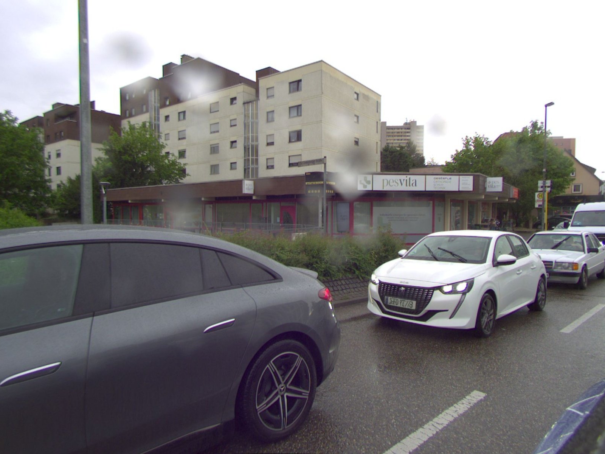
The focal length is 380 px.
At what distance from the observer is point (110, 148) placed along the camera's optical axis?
37972 mm

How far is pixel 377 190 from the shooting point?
20.7 metres

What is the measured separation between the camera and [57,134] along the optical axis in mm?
58005

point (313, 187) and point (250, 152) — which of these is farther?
point (250, 152)

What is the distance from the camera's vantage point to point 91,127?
563 cm

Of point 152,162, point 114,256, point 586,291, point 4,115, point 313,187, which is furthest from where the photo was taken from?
point 152,162

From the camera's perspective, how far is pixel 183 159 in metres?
54.1

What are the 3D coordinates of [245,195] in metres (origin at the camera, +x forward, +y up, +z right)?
(26.43, 2.14, -4.03)

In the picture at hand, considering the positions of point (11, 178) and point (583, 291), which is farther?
point (11, 178)

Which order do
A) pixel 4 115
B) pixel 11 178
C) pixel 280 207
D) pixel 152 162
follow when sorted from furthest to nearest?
pixel 152 162 → pixel 11 178 → pixel 280 207 → pixel 4 115

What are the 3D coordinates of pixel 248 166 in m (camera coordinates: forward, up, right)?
(45.87, 7.18, -6.71)

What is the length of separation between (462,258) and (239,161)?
4397cm

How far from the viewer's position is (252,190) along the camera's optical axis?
24043 millimetres

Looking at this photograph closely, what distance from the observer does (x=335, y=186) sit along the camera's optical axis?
2085cm

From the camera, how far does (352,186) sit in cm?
2047

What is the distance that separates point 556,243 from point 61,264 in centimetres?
1273

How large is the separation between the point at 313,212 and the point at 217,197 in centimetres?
853

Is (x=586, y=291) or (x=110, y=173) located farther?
(x=110, y=173)

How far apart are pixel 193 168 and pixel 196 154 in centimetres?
187

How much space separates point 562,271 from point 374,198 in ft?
42.2

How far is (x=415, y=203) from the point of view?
22.6 meters

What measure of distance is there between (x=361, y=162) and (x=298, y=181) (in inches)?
1086

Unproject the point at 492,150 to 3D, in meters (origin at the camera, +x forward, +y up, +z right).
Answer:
(42.55, 8.09, 20.68)
